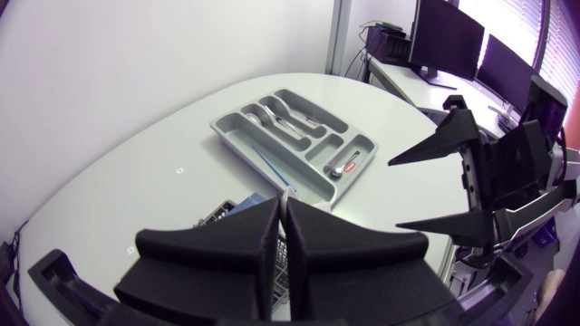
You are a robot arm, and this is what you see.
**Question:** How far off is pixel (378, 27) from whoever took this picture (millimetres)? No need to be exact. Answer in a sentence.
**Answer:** The distance from the camera to pixel (378, 27) is 1002 millimetres.

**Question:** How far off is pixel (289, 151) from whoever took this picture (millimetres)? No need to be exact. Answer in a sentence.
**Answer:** The distance from the camera to pixel (289, 151) is 457 millimetres.

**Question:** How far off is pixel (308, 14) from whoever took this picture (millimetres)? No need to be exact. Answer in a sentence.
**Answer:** The distance from the camera to pixel (308, 14) is 886 millimetres.

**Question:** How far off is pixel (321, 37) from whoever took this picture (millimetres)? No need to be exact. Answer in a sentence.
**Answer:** The distance from the camera to pixel (321, 37) is 1070 millimetres.

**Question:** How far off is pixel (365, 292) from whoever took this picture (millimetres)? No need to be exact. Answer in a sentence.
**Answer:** The distance from the camera to pixel (365, 292) is 32 millimetres.

